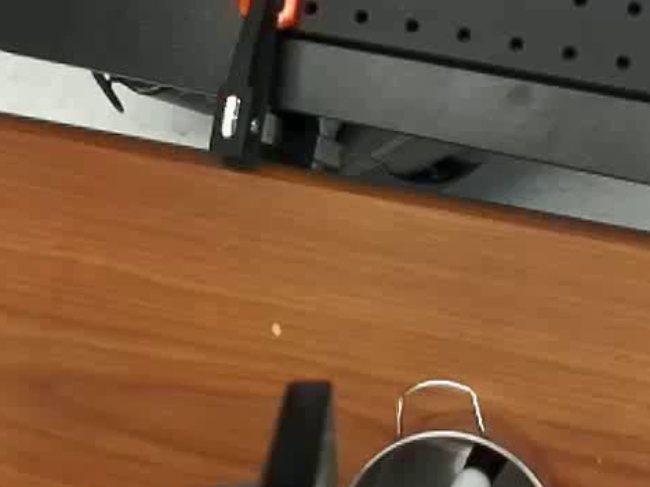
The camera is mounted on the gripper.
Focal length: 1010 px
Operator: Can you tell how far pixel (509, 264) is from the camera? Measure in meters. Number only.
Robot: 0.476
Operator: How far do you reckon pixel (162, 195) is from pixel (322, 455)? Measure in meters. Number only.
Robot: 0.396
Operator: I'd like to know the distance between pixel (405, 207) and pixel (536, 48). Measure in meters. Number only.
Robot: 0.097
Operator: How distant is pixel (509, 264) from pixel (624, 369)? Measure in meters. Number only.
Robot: 0.074
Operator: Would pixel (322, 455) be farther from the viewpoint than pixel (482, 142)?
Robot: no
